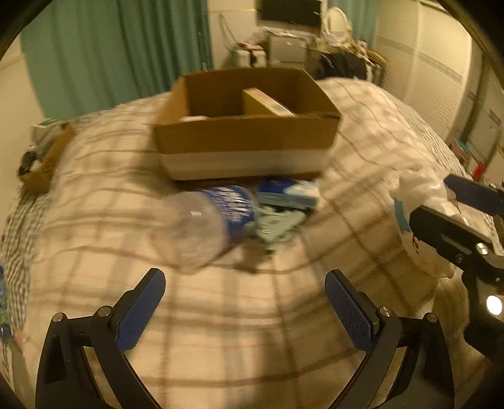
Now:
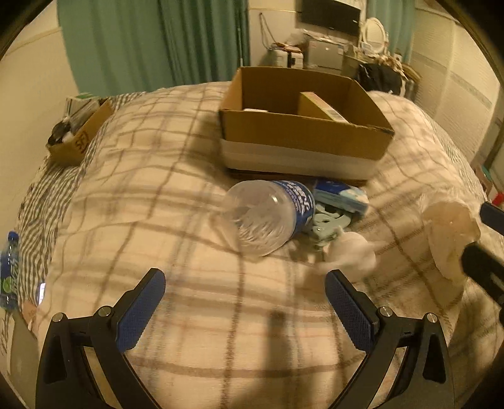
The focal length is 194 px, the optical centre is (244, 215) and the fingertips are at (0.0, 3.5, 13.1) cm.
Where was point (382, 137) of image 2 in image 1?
[328, 124]
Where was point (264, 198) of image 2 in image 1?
[196, 209]
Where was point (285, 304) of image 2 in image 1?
[223, 314]
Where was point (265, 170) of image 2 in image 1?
[208, 177]
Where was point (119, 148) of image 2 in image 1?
[76, 173]
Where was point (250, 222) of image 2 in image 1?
[185, 235]
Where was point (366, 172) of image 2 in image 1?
[319, 163]
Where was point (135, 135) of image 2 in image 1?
[90, 158]
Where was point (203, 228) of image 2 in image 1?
[142, 245]
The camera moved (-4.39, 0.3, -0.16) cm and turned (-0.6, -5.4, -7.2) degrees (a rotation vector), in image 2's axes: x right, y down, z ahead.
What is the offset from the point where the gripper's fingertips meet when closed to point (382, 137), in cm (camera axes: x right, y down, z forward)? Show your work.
Same point in image 1: (328, 124)
Lens distortion: too large to triangulate
Estimated depth ≈ 17.5 cm
Right of the camera ≈ 16.5 cm
Down from the camera ≈ -9.3 cm
From the fingertips = (right, down, depth) - fingertips = (16.5, -9.3, 17.5) - (0.0, 3.5, 13.1) = (16.5, -12.8, 4.4) cm
Between the fingers? no
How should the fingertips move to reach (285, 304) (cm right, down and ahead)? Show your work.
Same point in image 1: (223, 314)
Lens distortion: too large to triangulate
Estimated depth ≈ 13.7 cm
Right of the camera ≈ 3.2 cm
Down from the camera ≈ 6.9 cm
From the fingertips = (right, down, depth) - fingertips = (3.2, 6.9, 13.7) - (0.0, 3.5, 13.1) = (3.2, 3.4, 0.6) cm
Between the fingers? no
